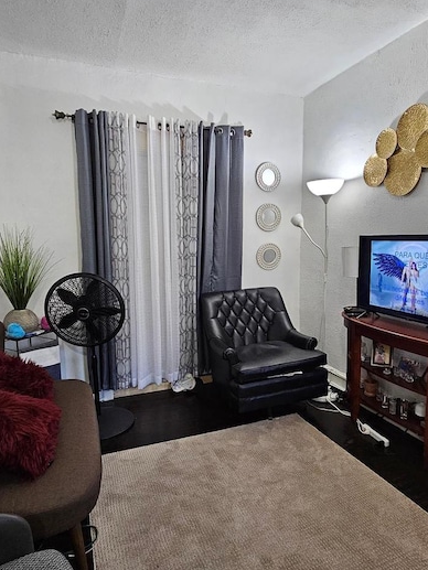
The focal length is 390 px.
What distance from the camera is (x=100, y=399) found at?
3.37 meters

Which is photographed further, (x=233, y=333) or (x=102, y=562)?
(x=233, y=333)

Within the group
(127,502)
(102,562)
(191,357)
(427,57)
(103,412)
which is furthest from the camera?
(191,357)

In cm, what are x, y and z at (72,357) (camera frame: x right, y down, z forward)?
(-116, 61, 321)

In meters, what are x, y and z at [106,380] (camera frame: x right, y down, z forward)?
(-0.90, 0.82, 3.28)

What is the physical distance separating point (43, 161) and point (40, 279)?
36.3 inches

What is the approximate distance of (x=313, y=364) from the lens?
2863 mm

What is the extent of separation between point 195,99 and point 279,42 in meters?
0.96

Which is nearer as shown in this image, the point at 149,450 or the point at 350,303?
the point at 149,450

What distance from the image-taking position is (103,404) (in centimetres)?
326

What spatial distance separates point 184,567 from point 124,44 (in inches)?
124

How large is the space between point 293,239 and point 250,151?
965mm

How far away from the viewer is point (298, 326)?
4073 mm

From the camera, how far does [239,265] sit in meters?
3.65

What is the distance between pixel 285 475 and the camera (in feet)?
7.21

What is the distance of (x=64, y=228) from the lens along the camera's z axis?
3202mm

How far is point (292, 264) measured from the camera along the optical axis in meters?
4.00

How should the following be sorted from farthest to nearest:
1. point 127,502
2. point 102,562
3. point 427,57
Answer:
point 427,57 → point 127,502 → point 102,562

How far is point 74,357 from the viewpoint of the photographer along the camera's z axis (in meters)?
3.22

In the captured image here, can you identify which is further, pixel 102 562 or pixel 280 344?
pixel 280 344

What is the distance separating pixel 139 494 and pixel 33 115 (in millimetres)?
2786

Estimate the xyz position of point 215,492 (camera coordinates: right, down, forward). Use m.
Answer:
(0.01, 1.13, 2.07)

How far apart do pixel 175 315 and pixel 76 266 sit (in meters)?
0.94
